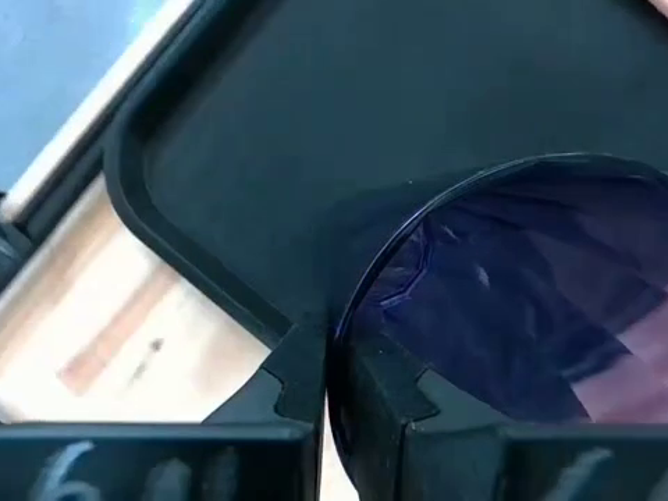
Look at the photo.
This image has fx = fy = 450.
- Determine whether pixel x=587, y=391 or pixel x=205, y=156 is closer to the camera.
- pixel x=587, y=391
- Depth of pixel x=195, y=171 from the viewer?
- 32.3 cm
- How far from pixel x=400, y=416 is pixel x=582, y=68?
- 35.8 cm
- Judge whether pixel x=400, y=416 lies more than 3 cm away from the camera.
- yep
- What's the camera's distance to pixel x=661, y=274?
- 12.4 cm
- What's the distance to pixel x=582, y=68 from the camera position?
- 33.9 cm
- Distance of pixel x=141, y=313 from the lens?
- 31.5 cm
